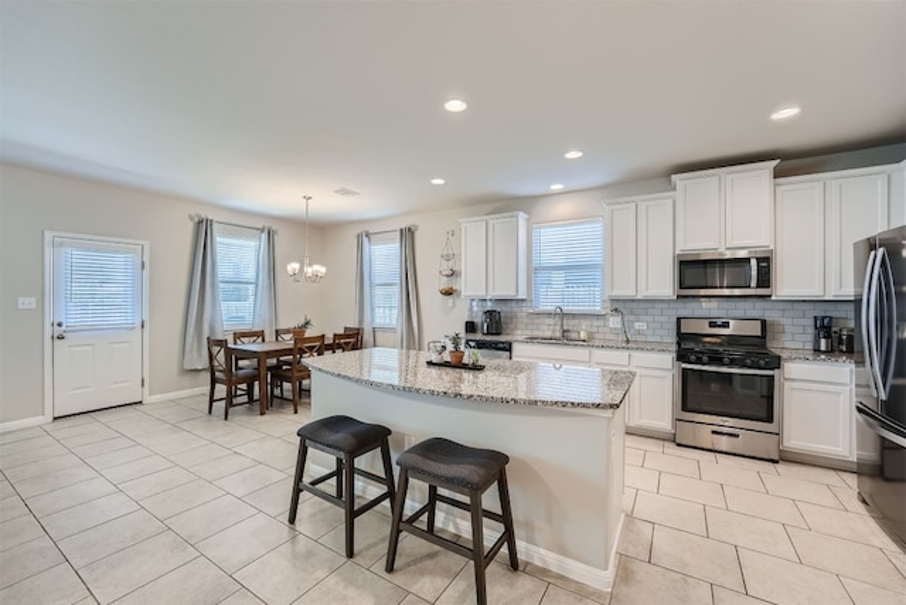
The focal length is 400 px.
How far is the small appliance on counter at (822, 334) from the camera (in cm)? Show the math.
Edge pixels: (822, 315), (823, 352)
Actual span ≈ 33.4 cm
Apparent span = √((823 - 822)² + (352 - 315)²) = 37 px
Distance = focal length · actual span / apparent span = 400 · 33.4 / 37 = 361.1 cm
